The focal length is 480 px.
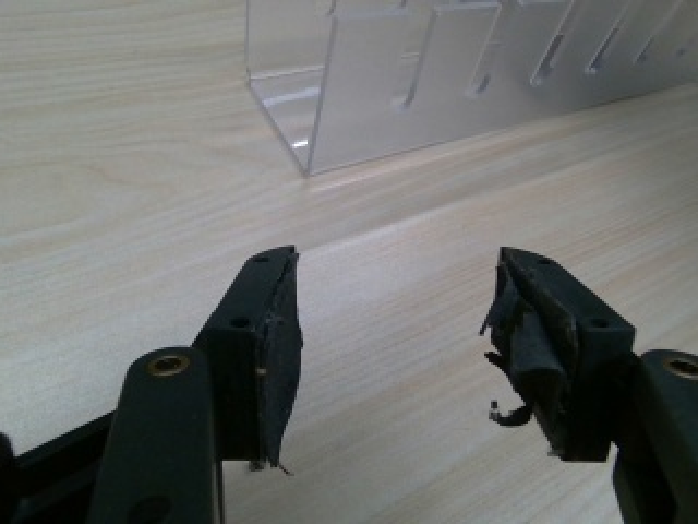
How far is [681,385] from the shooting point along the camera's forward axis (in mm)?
63

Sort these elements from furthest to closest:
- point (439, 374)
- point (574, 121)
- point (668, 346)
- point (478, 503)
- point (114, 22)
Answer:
1. point (574, 121)
2. point (114, 22)
3. point (668, 346)
4. point (439, 374)
5. point (478, 503)

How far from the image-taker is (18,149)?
17.5cm

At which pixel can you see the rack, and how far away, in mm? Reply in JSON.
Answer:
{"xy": [441, 84], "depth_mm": 187}

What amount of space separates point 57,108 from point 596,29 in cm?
22.9

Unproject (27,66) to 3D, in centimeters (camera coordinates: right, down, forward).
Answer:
(-13.5, -8.2, 19.9)

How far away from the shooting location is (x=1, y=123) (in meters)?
0.180

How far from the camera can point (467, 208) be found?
20.3 cm

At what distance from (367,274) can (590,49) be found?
15.3cm

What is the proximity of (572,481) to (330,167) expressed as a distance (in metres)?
0.143

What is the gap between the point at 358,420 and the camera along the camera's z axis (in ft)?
0.470

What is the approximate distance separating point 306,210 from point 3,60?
144 millimetres

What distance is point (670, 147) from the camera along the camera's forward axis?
26.2cm

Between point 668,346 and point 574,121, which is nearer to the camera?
point 668,346

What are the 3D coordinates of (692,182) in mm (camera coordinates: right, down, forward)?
(184, -43, 248)

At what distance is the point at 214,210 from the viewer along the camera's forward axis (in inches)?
6.96

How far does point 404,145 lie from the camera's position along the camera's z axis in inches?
8.30

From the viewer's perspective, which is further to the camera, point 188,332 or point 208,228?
point 208,228
